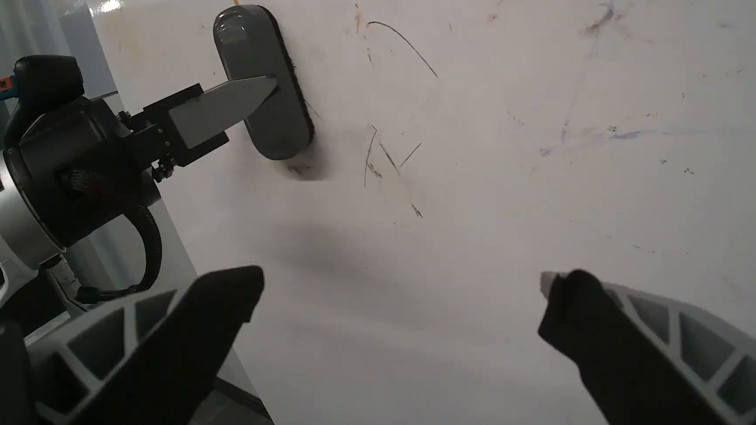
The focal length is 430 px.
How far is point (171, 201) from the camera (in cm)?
53.1
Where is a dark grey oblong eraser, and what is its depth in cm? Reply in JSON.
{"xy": [247, 34], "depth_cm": 31.2}
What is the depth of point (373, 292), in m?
0.40
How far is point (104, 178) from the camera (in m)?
0.21
